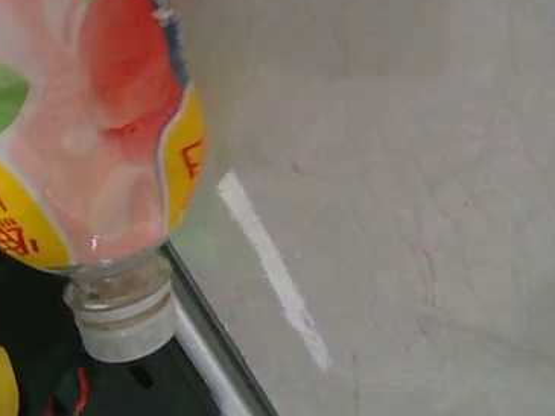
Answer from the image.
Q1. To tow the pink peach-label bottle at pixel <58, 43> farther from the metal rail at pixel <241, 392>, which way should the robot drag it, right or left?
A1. Left

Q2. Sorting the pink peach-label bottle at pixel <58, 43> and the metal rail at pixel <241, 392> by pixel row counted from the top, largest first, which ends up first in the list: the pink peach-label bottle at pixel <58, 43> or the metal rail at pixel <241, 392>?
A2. The metal rail

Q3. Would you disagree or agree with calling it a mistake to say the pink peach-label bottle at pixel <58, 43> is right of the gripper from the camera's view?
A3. Agree

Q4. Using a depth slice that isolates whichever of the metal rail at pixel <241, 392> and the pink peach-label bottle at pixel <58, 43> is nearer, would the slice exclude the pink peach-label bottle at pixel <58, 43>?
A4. No

